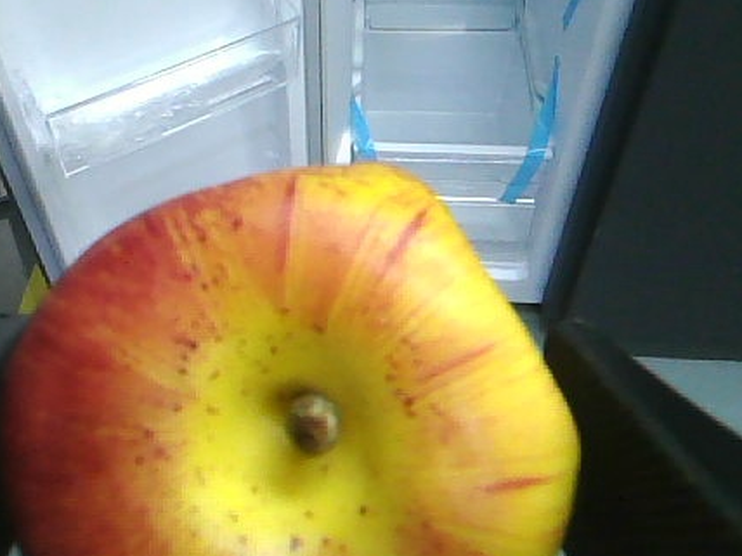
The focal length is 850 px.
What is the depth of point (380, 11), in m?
1.526
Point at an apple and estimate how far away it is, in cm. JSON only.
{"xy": [283, 400], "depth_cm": 10.0}
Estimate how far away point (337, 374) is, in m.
0.098
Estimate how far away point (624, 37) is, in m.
1.027
